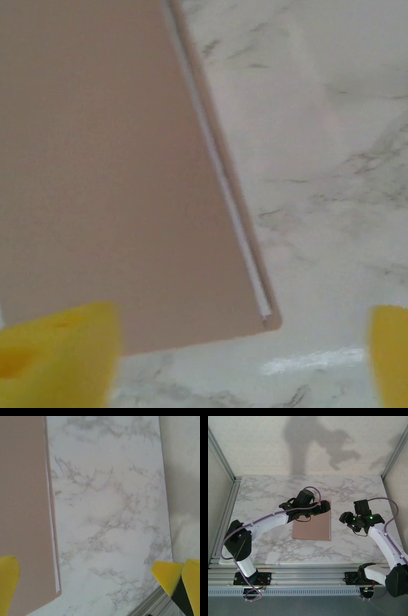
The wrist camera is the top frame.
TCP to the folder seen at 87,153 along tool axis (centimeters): 20.4
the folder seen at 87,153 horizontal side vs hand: left
